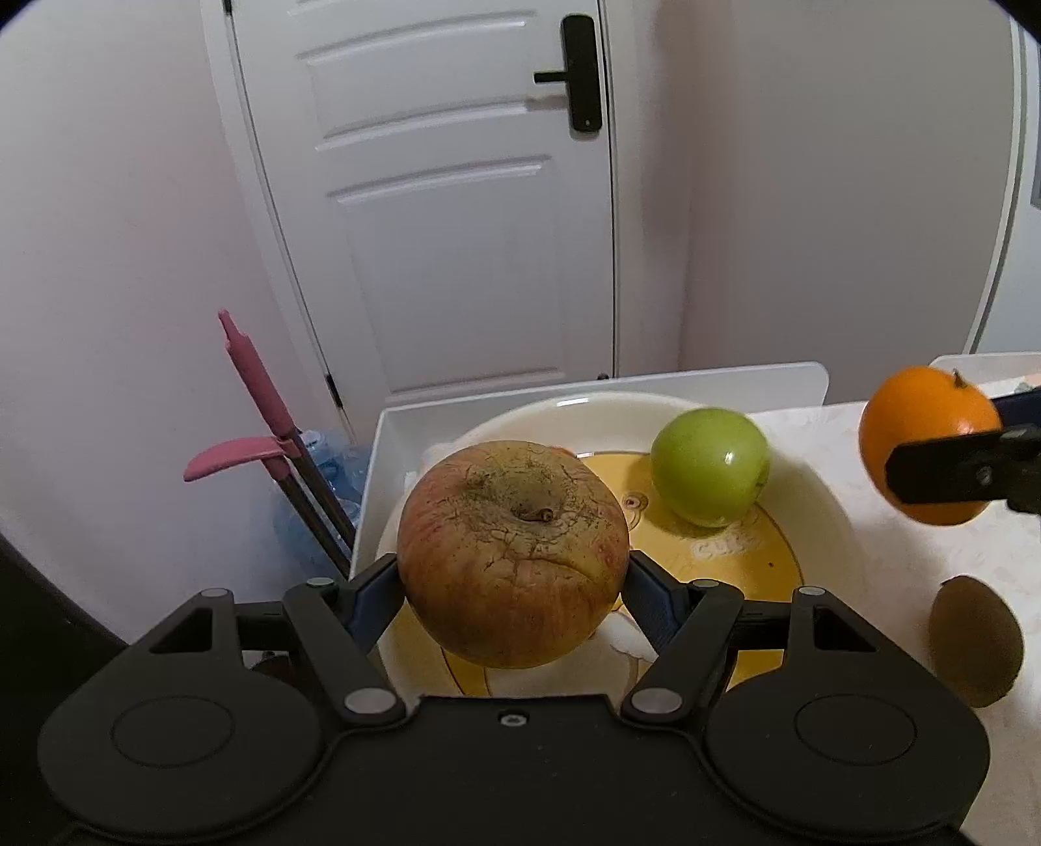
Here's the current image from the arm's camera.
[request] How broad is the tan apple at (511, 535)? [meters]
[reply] 0.063 meters
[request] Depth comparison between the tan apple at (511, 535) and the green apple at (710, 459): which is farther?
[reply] the green apple
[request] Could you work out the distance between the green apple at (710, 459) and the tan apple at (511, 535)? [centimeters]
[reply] 10.7 centimeters
